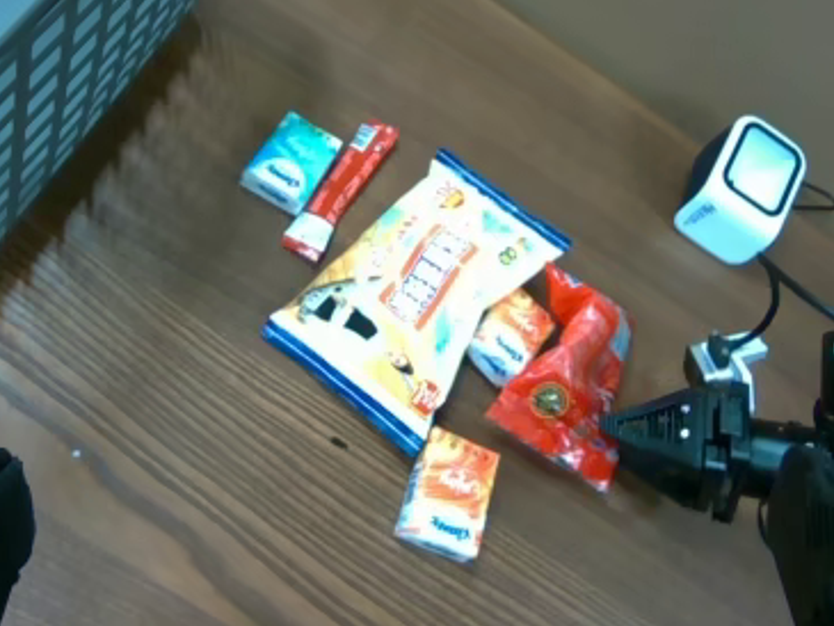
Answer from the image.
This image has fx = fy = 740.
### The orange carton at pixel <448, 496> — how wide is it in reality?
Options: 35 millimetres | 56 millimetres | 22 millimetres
56 millimetres

